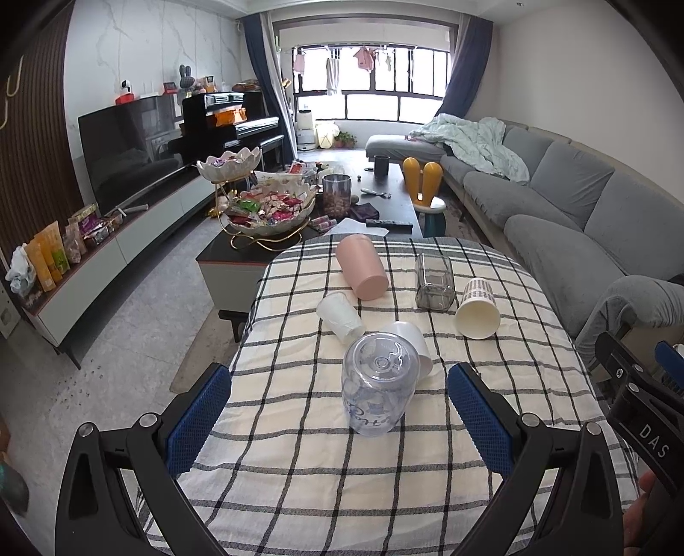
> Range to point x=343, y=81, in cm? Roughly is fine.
Around 346 centimetres
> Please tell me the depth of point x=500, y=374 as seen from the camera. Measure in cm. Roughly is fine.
Around 32 centimetres
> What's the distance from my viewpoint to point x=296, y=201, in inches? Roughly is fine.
Around 30 inches
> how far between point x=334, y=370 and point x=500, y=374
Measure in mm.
Around 243 millimetres
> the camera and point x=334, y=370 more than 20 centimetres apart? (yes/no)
Yes
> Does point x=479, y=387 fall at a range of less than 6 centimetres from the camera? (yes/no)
No
